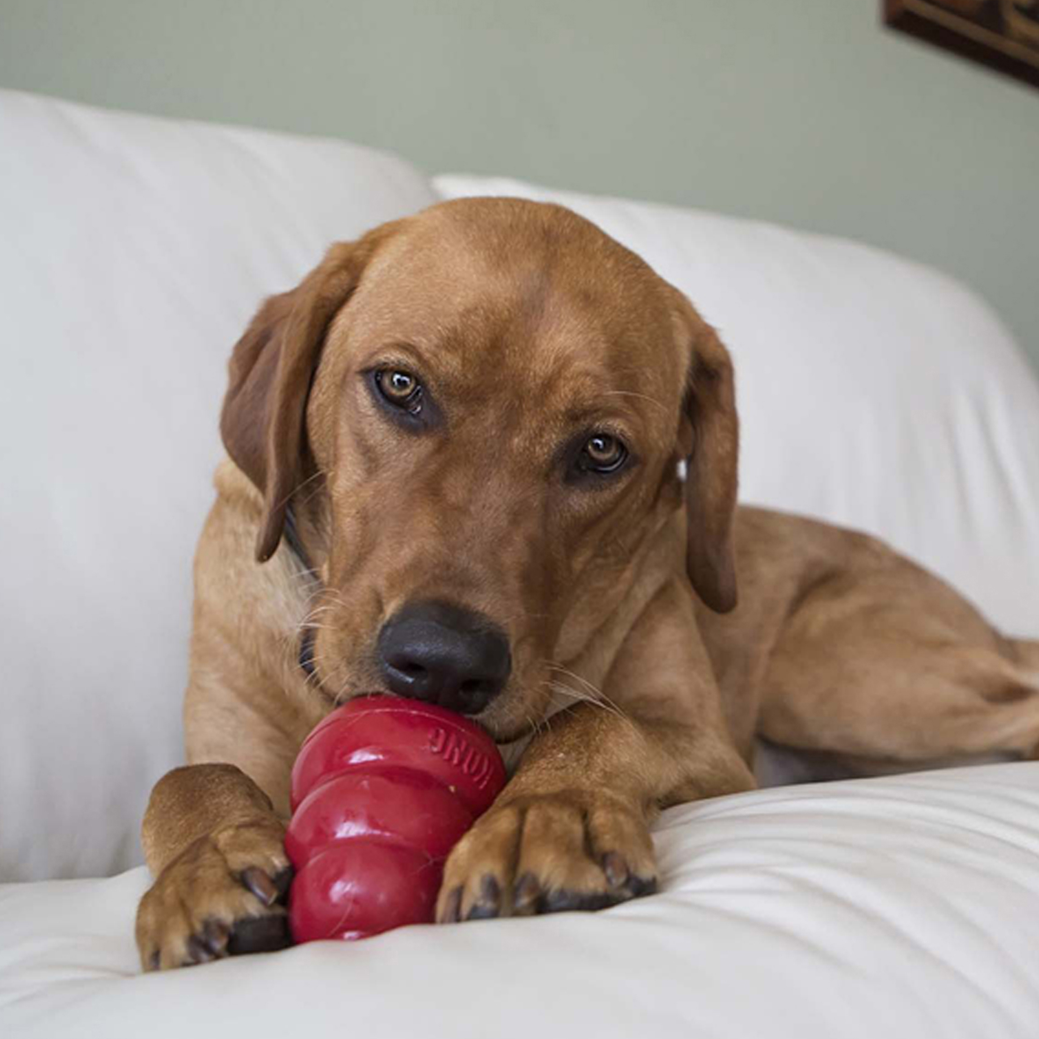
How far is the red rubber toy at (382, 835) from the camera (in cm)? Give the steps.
Edge pixels: (377, 695), (377, 935)
Physical size: about 6.6 cm
Size in the image = 935 - 695 = 240 px
Focal length: about 1730 px
Distance = focal length * physical size / size in the image = 1730 * 6.6 / 240 = 47.6 cm
